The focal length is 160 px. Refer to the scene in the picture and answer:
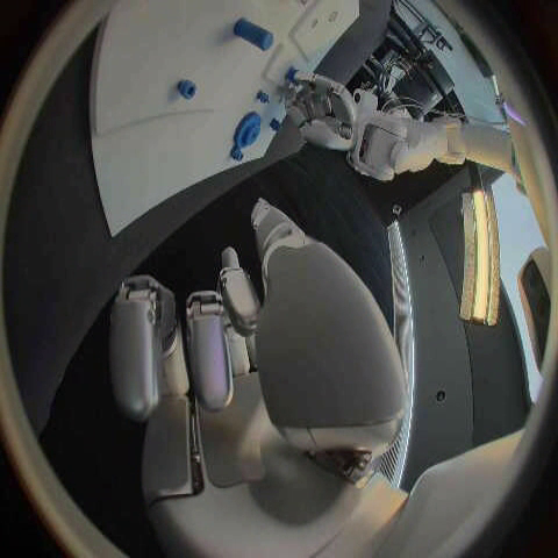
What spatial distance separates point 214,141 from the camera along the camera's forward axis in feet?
0.637

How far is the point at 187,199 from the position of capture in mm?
259

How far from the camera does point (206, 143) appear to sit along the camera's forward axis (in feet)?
0.600

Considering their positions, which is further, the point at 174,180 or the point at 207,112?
the point at 174,180

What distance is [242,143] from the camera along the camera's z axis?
24.2cm

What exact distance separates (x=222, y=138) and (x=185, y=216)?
0.152 meters

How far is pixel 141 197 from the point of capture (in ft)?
0.464

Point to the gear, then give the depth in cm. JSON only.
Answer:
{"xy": [245, 129], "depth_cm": 22.2}

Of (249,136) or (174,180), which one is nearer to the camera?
(174,180)

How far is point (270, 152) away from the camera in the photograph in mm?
441

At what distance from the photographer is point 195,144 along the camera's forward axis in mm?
167

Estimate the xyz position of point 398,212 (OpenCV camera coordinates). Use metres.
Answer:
(2.163, -0.934, 2.150)

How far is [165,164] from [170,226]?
0.443ft

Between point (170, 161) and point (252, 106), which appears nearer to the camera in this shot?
point (170, 161)

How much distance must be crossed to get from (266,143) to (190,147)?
25.5 cm

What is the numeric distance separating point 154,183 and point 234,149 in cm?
15.8

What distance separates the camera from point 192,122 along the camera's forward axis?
135mm

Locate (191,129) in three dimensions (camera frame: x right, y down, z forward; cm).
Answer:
(-10.0, -14.5, 14.1)
